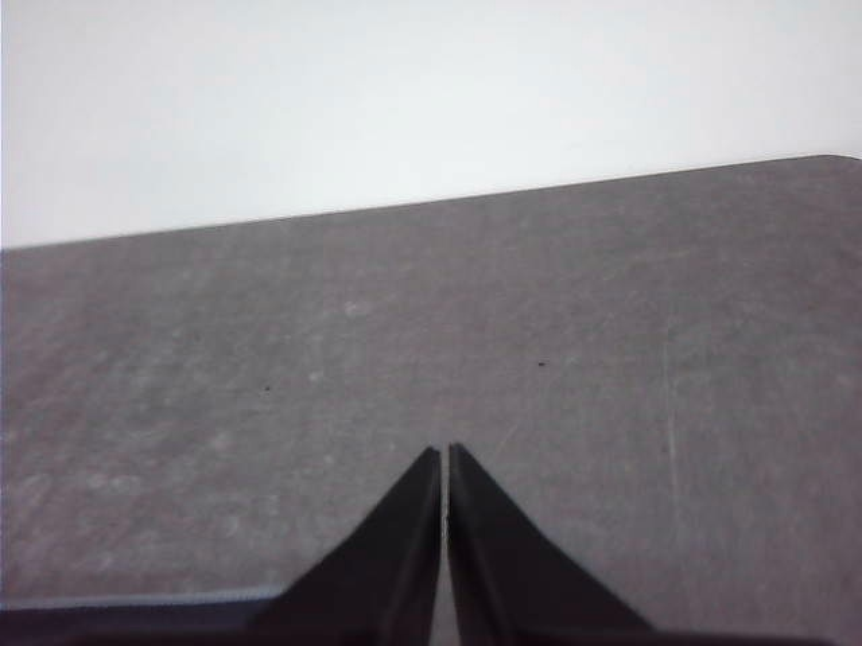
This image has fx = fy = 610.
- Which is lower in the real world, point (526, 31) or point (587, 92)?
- Point (587, 92) is lower.
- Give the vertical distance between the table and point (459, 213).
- Its height is 0.0 cm.
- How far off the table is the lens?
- It's 34.1 cm up.
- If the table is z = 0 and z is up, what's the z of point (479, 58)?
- It's 14.6 cm up.
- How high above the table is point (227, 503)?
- Its height is 0.0 cm.
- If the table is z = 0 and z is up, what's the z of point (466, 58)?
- It's 14.8 cm up.
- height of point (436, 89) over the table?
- Its height is 12.3 cm.
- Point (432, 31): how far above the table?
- Its height is 17.7 cm.
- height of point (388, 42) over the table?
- It's 17.3 cm up.
